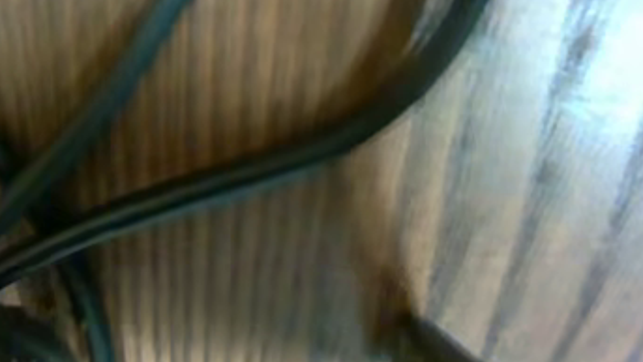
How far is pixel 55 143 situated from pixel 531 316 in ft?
0.247

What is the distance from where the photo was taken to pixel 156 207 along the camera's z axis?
81mm

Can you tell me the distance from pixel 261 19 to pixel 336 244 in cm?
3.6

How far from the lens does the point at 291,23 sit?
71 mm

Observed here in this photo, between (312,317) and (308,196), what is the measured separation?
0.078 feet

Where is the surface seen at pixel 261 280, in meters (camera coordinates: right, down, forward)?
(-0.009, 0.015, 0.095)

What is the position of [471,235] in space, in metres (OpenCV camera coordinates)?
(0.021, 0.007, 0.091)

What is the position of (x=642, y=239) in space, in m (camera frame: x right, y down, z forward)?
(0.044, 0.008, 0.093)

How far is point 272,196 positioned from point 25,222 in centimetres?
3.5

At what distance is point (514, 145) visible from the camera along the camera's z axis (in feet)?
0.272

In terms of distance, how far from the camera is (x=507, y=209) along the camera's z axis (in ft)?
0.292

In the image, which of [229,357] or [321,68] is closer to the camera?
[321,68]

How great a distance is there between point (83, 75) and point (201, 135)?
0.056 feet

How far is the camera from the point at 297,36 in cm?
7.2

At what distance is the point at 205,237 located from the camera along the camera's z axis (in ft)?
0.293

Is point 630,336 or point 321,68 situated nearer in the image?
point 321,68

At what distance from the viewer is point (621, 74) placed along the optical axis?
7.8 cm

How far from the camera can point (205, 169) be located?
0.267ft

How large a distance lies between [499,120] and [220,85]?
3.6 cm

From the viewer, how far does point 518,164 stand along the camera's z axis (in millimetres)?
85
